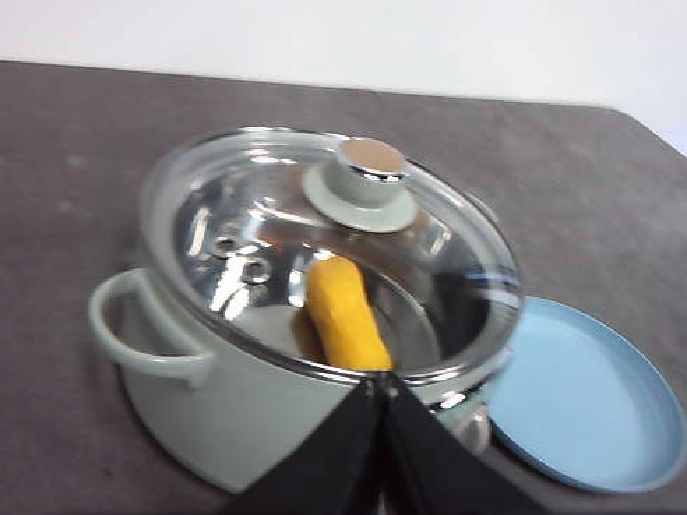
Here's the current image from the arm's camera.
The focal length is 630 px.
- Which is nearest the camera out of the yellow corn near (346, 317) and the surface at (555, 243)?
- The yellow corn near (346, 317).
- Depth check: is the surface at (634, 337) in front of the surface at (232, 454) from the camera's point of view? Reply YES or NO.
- NO.
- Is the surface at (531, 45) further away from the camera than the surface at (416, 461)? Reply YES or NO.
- YES.
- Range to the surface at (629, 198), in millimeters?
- 879 mm.
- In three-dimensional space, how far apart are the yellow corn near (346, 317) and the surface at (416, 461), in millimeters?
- 329 mm.
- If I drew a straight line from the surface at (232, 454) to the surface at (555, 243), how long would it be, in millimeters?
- 506 mm.
